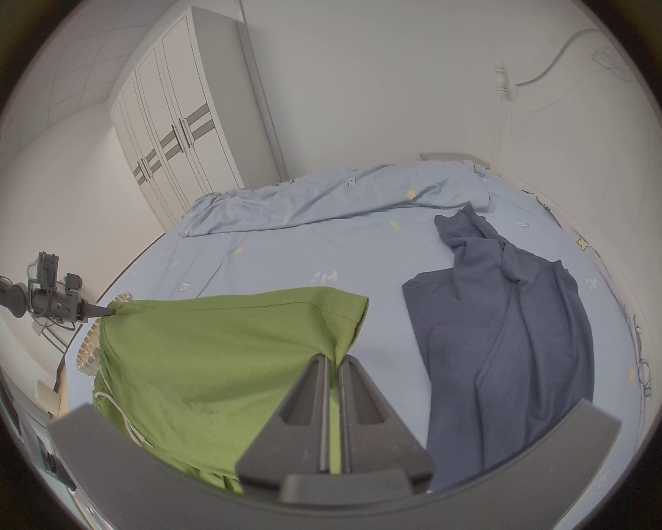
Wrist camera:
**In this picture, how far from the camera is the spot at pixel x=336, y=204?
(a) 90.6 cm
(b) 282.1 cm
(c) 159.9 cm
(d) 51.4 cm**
d

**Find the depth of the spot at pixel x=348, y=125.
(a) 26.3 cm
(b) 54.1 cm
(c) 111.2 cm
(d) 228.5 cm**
c

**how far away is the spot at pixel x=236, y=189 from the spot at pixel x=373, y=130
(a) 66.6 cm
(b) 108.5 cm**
b

